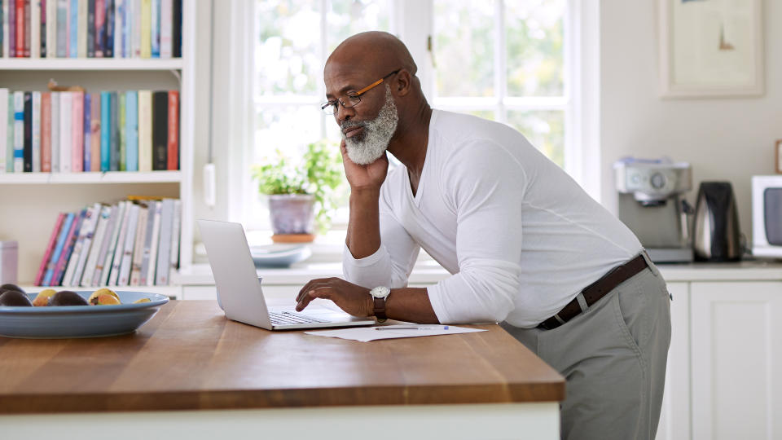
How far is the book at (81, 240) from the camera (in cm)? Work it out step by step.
Opposite edges: (97, 203), (67, 287)
Real size ≈ 33.6 cm
Size in pixels = √((97 - 67)² + (287 - 203)²) = 89 px
Focal length ≈ 770 px
Distance = focal length · real size / size in pixels = 770 · 33.6 / 89 = 290.7 cm
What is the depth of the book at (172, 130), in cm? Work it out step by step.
Opposite edges: (174, 90), (172, 170)
Real size ≈ 30.7 cm
Size in pixels = √((174 - 172)² + (170 - 90)²) = 80 px
Distance = focal length · real size / size in pixels = 770 · 30.7 / 80 = 295.5 cm
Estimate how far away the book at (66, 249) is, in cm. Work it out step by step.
Opposite edges: (81, 211), (54, 285)
Real size ≈ 29.9 cm
Size in pixels = √((81 - 54)² + (285 - 211)²) = 79 px
Distance = focal length · real size / size in pixels = 770 · 29.9 / 79 = 291.4 cm
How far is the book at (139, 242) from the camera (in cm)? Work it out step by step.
Opposite edges: (140, 207), (130, 286)
Real size ≈ 29.9 cm
Size in pixels = √((140 - 130)² + (286 - 207)²) = 80 px
Distance = focal length · real size / size in pixels = 770 · 29.9 / 80 = 287.8 cm
